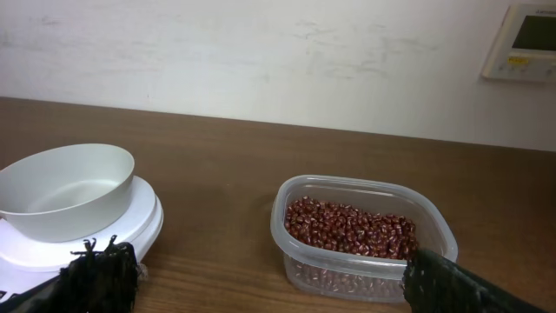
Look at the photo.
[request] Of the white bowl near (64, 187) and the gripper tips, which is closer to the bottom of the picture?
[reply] the gripper tips
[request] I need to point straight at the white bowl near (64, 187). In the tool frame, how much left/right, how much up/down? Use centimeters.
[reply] left by 23.9 cm / down by 9.1 cm
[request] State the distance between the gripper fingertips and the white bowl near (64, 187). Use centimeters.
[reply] 32.3 cm
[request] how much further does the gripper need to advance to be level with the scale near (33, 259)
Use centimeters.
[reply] 11.3 cm
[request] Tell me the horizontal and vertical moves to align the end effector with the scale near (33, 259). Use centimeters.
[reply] left by 21.4 cm / down by 11.4 cm
